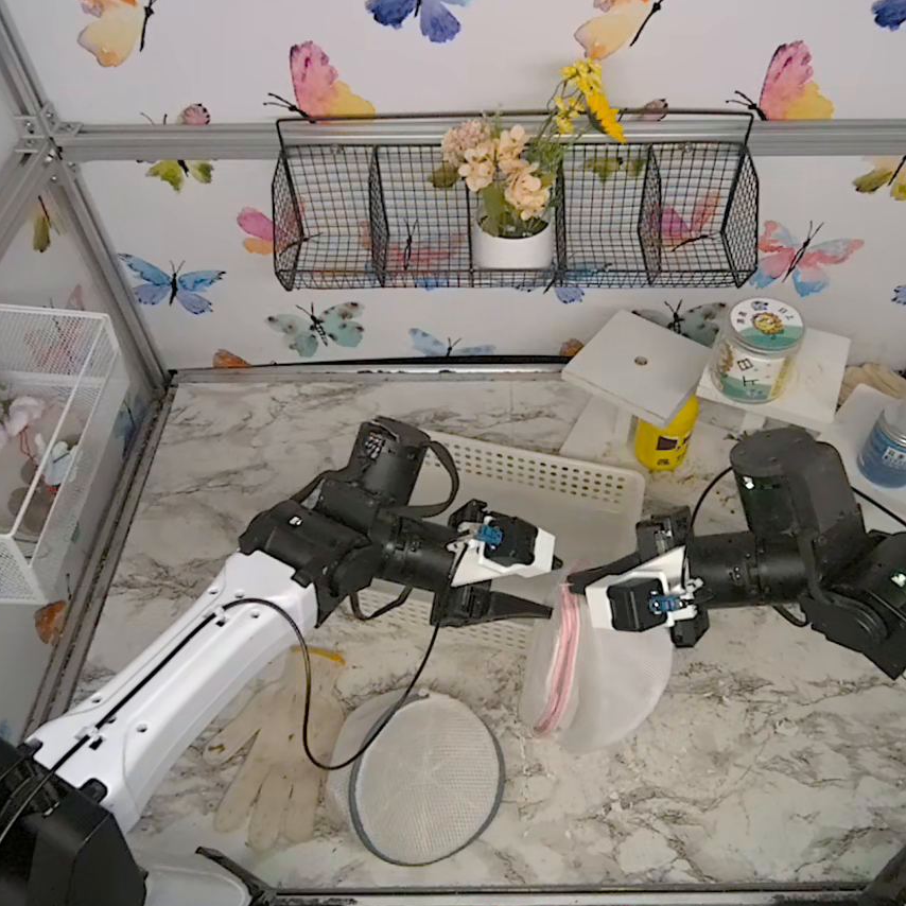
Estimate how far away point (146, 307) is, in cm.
117.3
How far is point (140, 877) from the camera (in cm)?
44.7
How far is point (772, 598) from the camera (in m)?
0.58
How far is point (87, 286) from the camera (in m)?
1.08
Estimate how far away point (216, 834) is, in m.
0.82
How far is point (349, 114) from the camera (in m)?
0.96
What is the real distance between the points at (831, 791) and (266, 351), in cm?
97.1
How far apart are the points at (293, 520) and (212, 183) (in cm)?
64.0
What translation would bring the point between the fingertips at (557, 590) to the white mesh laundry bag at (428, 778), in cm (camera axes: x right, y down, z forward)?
-12.3, 20.8, 10.4
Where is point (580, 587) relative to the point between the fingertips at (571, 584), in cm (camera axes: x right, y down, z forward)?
0.6, 0.0, -1.6
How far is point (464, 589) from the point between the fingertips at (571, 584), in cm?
9.1
